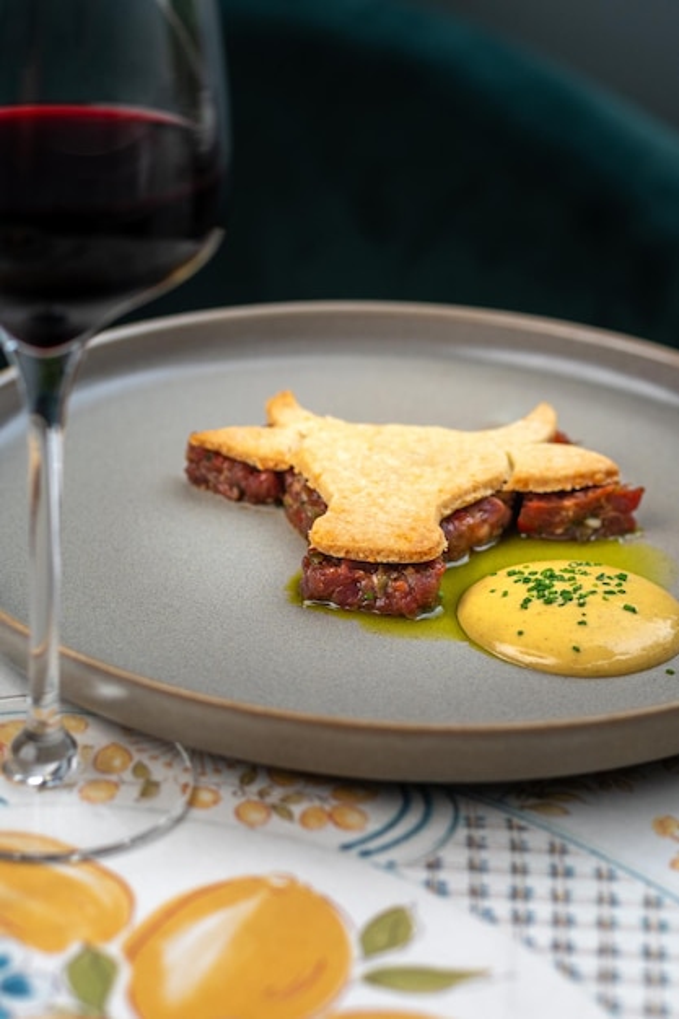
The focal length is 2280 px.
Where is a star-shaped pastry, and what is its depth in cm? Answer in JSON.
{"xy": [404, 472], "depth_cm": 57.9}
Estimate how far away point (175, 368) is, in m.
0.66
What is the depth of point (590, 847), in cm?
47.3
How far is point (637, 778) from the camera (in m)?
0.49
